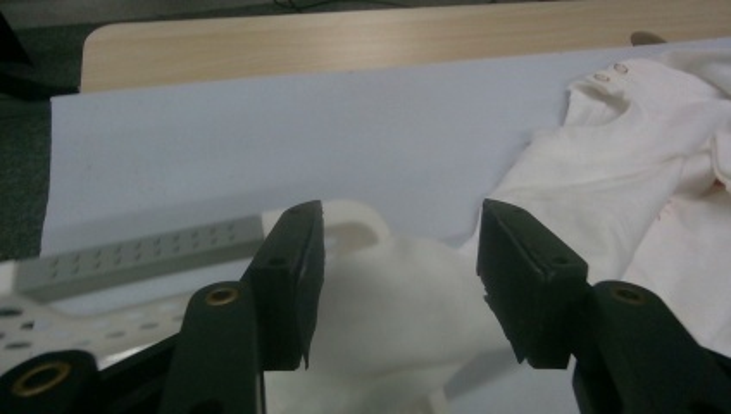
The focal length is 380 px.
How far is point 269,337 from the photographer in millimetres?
73

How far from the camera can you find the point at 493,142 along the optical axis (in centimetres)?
27.8

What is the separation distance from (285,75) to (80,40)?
125.3 centimetres

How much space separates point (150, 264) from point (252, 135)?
0.137 m

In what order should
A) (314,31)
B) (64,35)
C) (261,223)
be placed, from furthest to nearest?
(64,35)
(314,31)
(261,223)

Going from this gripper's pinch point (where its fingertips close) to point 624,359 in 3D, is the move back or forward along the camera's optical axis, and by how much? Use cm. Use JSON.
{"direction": "back", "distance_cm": 6.0}

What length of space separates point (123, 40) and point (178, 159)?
0.493 feet

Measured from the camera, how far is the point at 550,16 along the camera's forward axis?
1.341 ft

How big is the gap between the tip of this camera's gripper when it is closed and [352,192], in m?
0.129

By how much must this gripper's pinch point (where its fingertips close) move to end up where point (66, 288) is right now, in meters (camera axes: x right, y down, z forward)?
(-0.111, 0.020, 0.012)

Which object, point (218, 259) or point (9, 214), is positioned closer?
point (218, 259)

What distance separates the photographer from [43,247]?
0.652ft

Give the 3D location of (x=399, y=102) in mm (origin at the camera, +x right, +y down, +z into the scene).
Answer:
(25, -79, 283)

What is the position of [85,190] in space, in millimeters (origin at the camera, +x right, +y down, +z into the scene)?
(-163, -10, 215)

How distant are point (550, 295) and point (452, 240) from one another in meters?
0.166

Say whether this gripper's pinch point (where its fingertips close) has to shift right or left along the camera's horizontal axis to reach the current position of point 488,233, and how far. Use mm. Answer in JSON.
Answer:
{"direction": "right", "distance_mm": 21}

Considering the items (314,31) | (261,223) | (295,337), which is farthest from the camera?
(314,31)

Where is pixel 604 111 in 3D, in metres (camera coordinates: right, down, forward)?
(0.200, -0.080, 0.311)

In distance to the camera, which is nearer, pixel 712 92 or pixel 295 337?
pixel 295 337

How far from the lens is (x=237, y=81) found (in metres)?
0.269

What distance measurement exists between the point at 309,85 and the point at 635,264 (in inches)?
10.09

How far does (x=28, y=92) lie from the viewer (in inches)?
40.89

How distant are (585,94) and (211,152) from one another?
30.4 centimetres

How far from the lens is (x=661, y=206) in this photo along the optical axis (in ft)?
0.877

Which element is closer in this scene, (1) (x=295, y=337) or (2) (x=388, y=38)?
(1) (x=295, y=337)

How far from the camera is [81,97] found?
0.799 ft

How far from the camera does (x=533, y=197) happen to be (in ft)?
0.844
